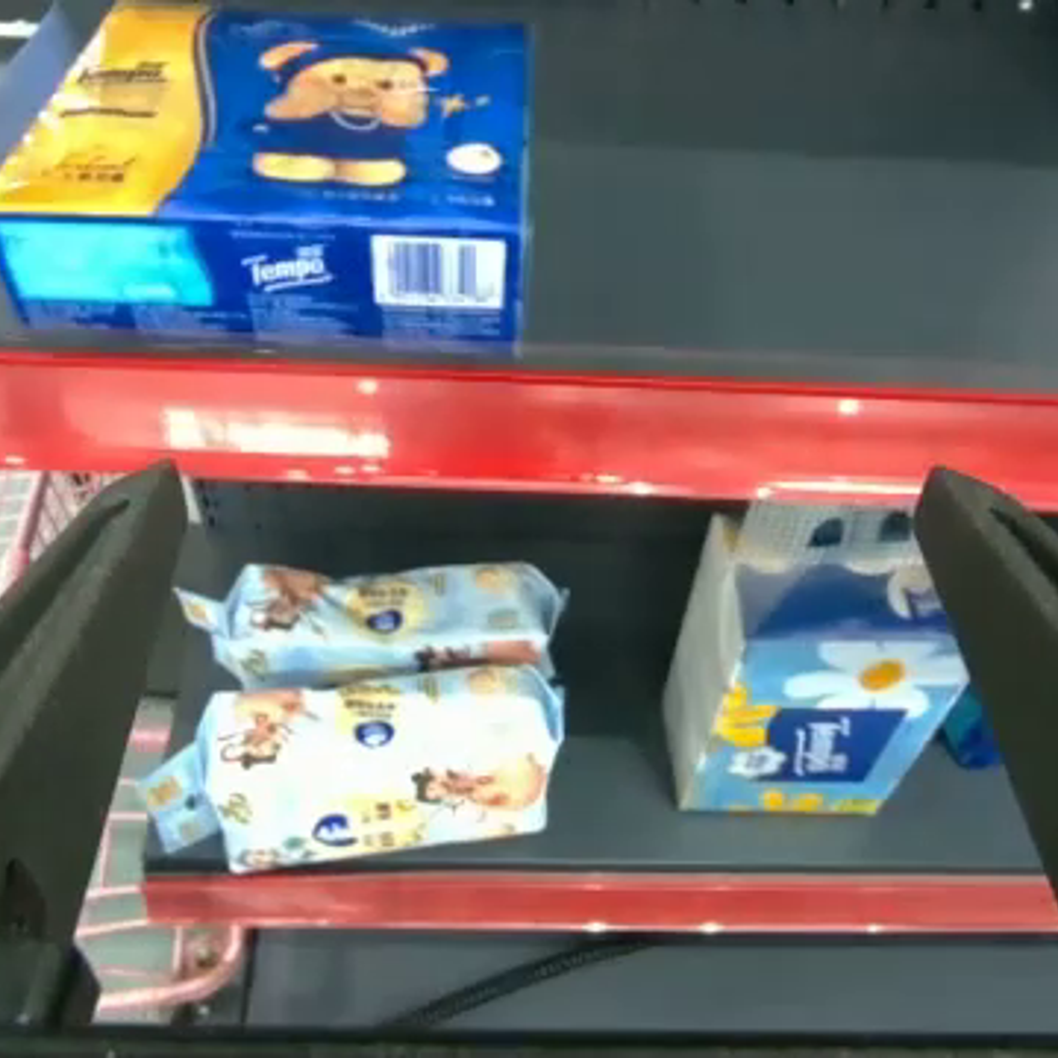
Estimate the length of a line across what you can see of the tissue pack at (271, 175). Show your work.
Actual size: about 15.9 cm
Edges: (6, 159), (520, 191)
Apparent size = sqrt((520 - 6)^2 + (191 - 159)^2) = 515 px
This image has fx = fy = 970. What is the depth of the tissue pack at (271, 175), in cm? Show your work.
Depth = focal length * actual size / apparent size = 970 * 15.9 / 515 = 29.9 cm
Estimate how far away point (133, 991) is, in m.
0.966
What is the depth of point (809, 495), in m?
0.328
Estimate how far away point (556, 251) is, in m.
0.364
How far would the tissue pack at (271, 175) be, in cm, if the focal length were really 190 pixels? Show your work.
Depth = focal length * actual size / apparent size = 190 * 15.9 / 515 = 5.9 cm
